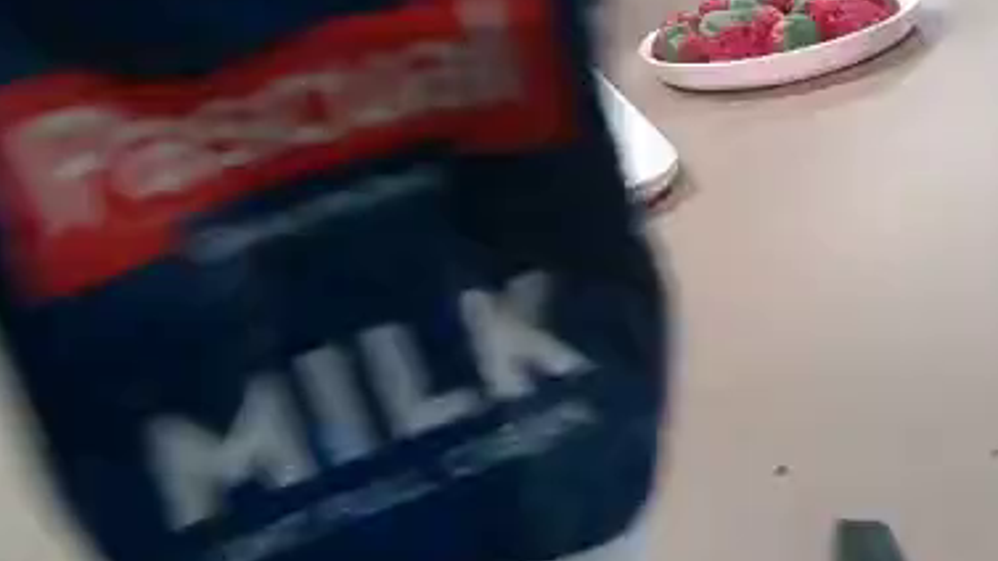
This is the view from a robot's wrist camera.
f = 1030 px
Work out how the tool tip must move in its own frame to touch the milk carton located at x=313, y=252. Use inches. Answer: 0.7in to the left, 2.1in up and 2.2in back to reach the milk carton located at x=313, y=252.
